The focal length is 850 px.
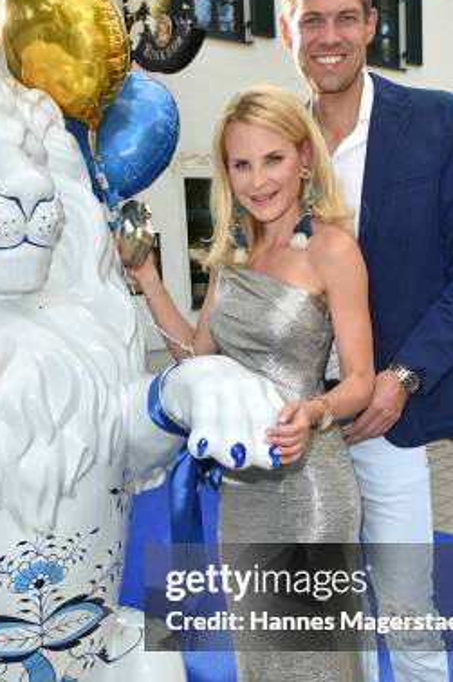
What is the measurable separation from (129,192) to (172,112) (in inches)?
9.4

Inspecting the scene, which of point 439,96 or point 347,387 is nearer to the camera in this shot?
point 347,387

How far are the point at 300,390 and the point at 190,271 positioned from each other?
295 inches

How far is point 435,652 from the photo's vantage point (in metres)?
1.94

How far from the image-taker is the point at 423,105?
6.69 feet

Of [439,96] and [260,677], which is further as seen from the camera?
[439,96]

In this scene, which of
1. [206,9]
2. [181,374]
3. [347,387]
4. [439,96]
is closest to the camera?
[181,374]

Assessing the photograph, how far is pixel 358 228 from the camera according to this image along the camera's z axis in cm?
202

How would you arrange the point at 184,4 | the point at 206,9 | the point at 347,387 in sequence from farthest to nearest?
the point at 206,9 → the point at 184,4 → the point at 347,387

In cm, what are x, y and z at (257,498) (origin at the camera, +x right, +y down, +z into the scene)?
(6, 32, 171)

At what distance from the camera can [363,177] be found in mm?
2023

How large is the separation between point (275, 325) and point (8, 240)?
1.76 feet

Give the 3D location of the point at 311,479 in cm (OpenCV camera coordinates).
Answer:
(17, 28, 169)

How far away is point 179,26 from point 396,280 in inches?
205

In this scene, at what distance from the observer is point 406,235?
1.99 meters

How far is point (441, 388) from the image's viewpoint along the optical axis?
201cm

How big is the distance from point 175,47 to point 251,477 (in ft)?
18.1

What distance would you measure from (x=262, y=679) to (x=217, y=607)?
1.54m

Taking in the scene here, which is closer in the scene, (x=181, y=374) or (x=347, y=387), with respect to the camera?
(x=181, y=374)

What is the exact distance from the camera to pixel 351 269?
1725mm

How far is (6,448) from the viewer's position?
1492 millimetres

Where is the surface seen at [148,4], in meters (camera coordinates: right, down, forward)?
(-0.71, -3.06, 8.08)

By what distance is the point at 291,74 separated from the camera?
32.8 ft
